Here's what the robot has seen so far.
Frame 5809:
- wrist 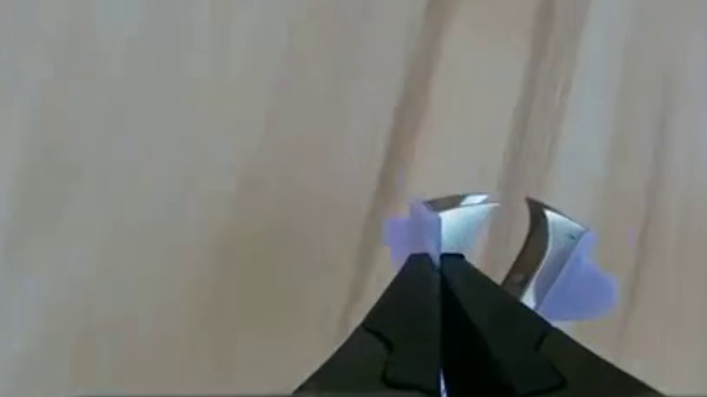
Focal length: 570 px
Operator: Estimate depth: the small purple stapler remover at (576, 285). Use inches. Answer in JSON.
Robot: {"answer_in": 5.5}
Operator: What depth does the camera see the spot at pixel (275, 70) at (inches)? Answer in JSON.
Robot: {"answer_in": 7.6}
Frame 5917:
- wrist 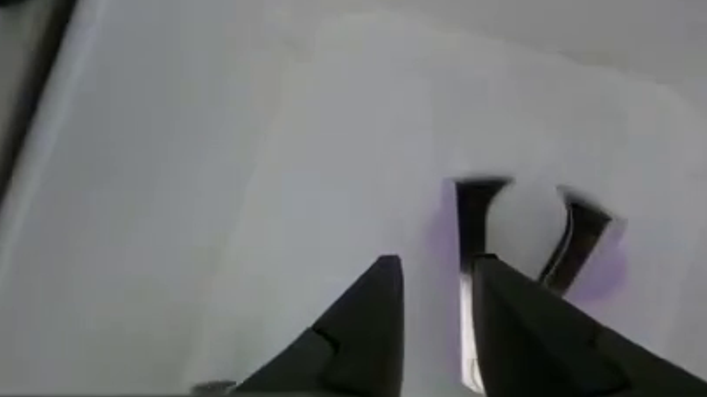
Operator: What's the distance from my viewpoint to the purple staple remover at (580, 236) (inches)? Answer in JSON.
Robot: {"answer_in": 5.9}
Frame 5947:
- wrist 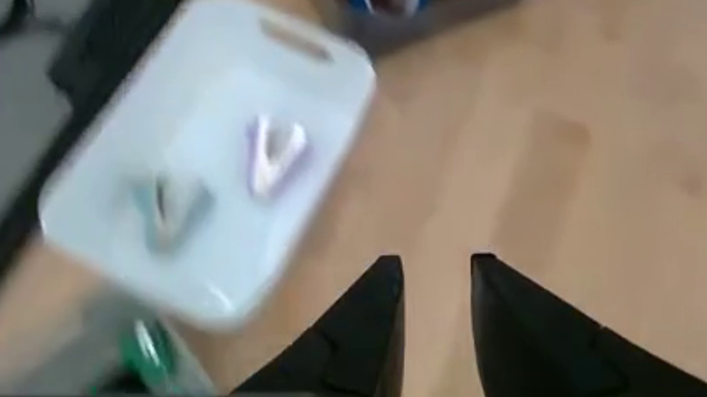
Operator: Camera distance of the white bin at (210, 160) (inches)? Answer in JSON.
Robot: {"answer_in": 16.8}
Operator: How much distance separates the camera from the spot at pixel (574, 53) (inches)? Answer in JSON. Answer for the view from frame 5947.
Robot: {"answer_in": 18.2}
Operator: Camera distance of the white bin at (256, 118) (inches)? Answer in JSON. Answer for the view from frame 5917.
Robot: {"answer_in": 6.7}
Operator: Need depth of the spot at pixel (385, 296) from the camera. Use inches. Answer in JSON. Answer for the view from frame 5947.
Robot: {"answer_in": 3.4}
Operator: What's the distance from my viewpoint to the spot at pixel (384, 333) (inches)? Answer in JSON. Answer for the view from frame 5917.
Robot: {"answer_in": 2.9}
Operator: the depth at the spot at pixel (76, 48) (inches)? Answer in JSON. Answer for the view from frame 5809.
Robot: {"answer_in": 7.0}
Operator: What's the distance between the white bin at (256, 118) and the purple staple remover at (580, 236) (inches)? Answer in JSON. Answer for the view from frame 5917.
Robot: {"answer_in": 3.9}
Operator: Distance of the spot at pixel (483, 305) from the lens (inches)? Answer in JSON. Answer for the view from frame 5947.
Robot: {"answer_in": 3.7}
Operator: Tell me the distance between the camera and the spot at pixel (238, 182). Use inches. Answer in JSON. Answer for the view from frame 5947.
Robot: {"answer_in": 16.6}
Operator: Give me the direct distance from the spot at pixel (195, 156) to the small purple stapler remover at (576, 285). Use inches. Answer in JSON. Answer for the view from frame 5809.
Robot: {"answer_in": 4.7}
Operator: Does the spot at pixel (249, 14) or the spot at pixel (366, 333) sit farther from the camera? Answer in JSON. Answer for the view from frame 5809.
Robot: {"answer": "spot at pixel (249, 14)"}
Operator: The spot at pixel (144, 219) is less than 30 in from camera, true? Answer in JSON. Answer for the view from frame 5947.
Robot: {"answer": true}
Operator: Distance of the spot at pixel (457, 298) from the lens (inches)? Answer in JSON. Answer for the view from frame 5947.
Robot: {"answer_in": 15.7}
